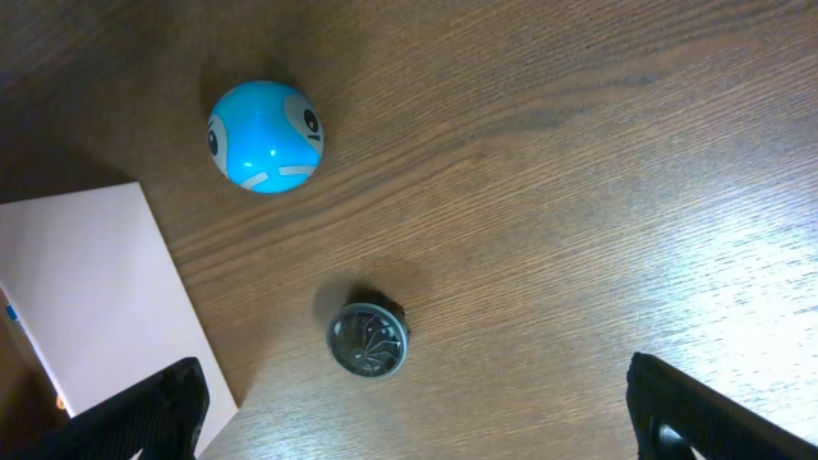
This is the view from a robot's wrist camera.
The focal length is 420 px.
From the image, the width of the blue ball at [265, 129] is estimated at 6cm.
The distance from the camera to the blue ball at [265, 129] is 20cm.
